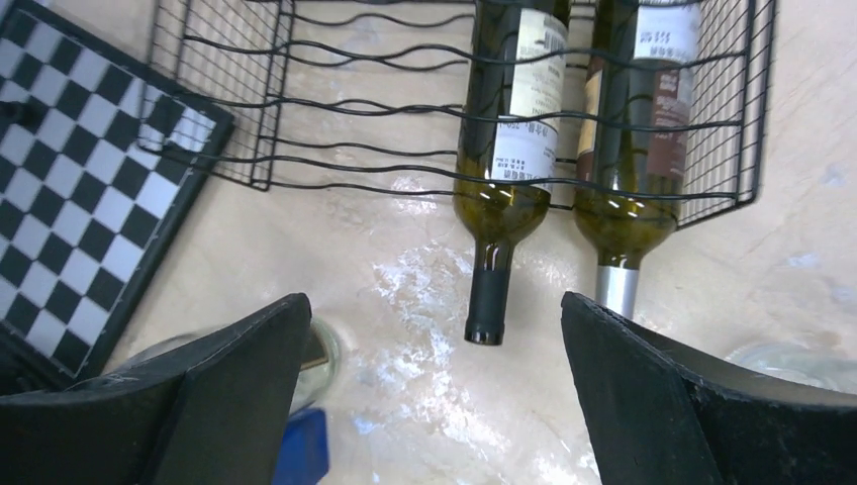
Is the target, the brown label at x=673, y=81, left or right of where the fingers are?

My answer: right.

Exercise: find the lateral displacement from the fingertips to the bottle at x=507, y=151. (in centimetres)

Approximately 5.1 cm to the right.

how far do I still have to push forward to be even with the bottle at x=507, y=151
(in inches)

Around 6.8 in forward.

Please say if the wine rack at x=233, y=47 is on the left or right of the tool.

Pretty sure it's left.

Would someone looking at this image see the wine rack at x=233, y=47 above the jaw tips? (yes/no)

Yes.

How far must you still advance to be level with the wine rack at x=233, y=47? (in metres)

About 0.369 m, forward only.

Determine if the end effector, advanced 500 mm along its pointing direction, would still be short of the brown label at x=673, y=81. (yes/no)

No

